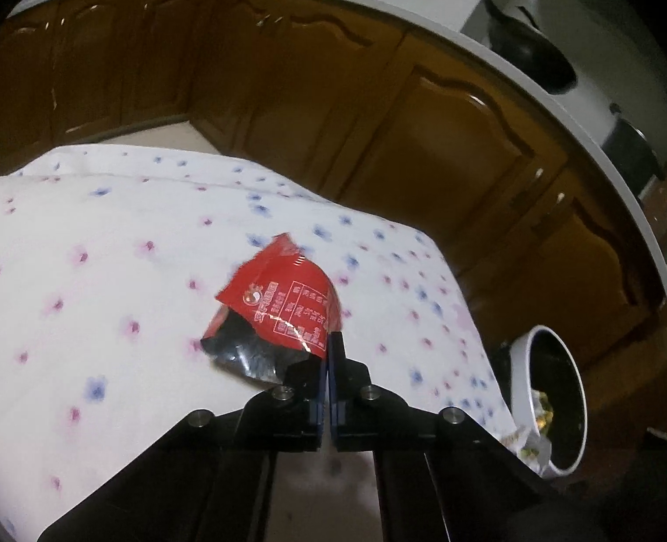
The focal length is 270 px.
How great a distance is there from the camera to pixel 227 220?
7.61 inches

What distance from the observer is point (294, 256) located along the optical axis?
13.4 cm

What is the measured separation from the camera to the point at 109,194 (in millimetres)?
157

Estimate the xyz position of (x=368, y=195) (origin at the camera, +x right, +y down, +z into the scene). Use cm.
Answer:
(9.4, -20.3, 70.2)

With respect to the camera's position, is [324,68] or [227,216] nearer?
[227,216]

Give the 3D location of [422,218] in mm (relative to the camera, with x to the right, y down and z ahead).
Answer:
(220, -129, 635)

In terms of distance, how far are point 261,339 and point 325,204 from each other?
6.98 inches

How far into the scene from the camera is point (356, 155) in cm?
66.6

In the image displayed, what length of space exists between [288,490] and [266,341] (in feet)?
0.274

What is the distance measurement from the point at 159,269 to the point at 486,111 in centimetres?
61.1

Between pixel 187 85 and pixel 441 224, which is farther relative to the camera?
pixel 187 85

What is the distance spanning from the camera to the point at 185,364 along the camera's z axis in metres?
0.123

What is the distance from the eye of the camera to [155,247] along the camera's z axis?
15.2 centimetres

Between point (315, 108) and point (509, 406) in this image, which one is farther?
point (315, 108)

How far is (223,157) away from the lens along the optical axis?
34.1 cm

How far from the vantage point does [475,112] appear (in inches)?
17.40

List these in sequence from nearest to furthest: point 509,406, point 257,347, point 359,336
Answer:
point 257,347
point 359,336
point 509,406

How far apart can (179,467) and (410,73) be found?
0.693m

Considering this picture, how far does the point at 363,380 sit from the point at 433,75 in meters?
0.627

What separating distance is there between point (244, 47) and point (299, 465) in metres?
1.107

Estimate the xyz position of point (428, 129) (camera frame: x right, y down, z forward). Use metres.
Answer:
(0.217, -0.319, 0.524)

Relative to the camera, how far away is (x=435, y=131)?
0.517 metres

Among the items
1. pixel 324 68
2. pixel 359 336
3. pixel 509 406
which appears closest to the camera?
pixel 359 336
